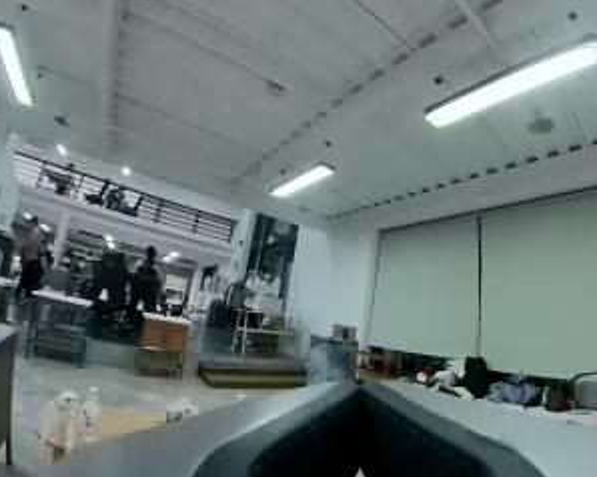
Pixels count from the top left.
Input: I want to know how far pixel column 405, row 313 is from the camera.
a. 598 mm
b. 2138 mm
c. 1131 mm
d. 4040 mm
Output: d
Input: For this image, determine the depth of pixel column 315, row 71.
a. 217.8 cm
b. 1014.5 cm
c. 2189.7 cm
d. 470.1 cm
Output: a
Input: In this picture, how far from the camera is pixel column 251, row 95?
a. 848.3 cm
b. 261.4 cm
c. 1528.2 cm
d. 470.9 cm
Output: b
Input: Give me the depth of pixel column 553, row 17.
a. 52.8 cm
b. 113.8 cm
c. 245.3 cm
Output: b
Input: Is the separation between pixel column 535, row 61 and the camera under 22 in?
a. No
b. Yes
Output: a
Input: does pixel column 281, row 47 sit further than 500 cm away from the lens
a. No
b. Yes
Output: a
